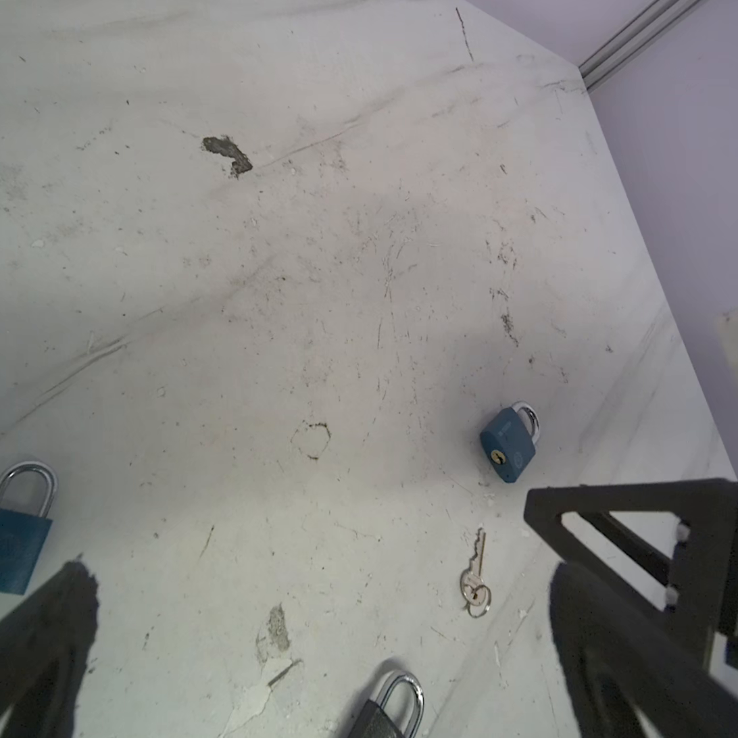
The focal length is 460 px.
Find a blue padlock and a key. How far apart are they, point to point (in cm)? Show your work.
Blue padlock: pixel (509, 441), depth ≈ 31.5 cm
Key: pixel (477, 593), depth ≈ 27.8 cm
Offset in the image plane ≈ 8.6 cm
Depth offset = 31.5 - 27.8 = 3.7 cm
Total distance = √(offset in the image plane² + depth offset²) = √(8.6² + 3.7²) = 9.4 cm
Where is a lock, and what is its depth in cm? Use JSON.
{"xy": [4, 539], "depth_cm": 16.3}
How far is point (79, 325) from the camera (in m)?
0.207
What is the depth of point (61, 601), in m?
0.083
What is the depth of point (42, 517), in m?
0.172
